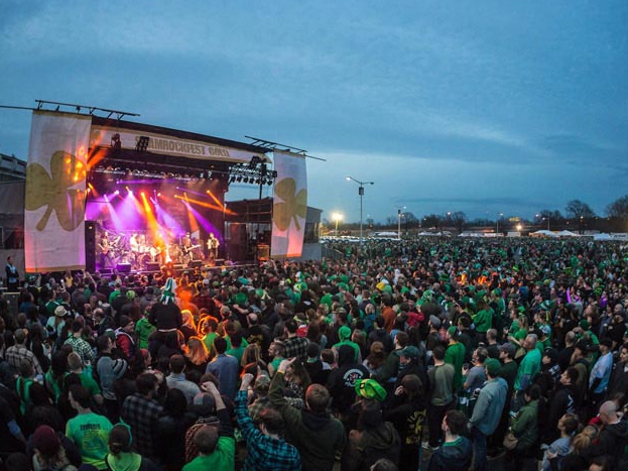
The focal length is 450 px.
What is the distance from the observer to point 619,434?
3.66m

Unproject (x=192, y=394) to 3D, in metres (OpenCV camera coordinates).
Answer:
(-1.10, 1.44, 4.19)

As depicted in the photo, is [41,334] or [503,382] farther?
[41,334]

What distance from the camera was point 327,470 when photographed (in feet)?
11.2

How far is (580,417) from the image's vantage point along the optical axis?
18.6 feet

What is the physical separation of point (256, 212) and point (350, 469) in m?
21.2

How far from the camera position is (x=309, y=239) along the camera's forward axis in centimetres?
2657

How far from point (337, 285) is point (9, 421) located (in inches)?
281

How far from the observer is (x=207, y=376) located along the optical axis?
416 centimetres

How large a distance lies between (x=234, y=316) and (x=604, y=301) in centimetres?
903

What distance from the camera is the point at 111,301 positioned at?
912 cm

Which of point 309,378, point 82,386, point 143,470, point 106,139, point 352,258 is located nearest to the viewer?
point 143,470

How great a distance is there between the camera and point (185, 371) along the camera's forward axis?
525cm

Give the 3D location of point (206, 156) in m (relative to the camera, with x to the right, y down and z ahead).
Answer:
(-3.91, -2.87, 16.55)

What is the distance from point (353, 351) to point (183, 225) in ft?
63.9

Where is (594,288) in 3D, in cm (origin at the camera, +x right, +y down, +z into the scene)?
(793, 151, 1249)

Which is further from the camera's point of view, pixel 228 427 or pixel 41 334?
pixel 41 334

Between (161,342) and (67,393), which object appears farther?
(161,342)

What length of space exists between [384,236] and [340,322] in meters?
56.8

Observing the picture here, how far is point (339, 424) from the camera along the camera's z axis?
3.32 meters

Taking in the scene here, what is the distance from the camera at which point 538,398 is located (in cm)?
457

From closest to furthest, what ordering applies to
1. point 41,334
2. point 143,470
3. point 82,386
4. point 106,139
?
point 143,470 → point 82,386 → point 41,334 → point 106,139

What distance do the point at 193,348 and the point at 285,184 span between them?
47.6ft
